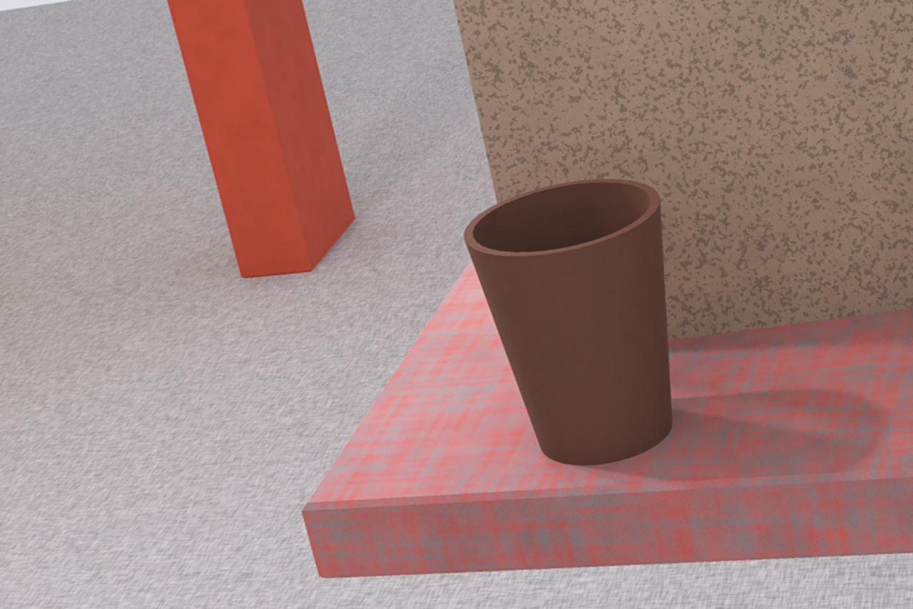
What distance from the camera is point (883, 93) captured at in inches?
28.74

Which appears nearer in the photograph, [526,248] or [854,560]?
[526,248]

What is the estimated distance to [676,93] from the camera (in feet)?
2.433

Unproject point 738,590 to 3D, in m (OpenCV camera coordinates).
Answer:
(0.302, 0.306, 2.260)

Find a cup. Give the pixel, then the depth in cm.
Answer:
(581, 314), 67.0 cm

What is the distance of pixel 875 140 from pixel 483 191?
293.0cm

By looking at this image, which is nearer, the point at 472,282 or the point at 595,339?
the point at 595,339

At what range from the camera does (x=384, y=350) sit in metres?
3.090

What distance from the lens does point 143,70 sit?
5018 mm

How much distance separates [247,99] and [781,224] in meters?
2.666

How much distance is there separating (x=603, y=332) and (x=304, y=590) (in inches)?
72.13

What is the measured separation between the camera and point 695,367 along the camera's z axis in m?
0.753

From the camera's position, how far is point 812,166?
2.442ft

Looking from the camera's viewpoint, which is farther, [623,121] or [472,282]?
[472,282]

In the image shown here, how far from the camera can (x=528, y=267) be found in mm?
664

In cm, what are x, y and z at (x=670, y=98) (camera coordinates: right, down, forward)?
(7.5, -7.3, 74.2)

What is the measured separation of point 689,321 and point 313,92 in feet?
9.186

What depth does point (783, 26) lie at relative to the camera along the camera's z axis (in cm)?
72.6
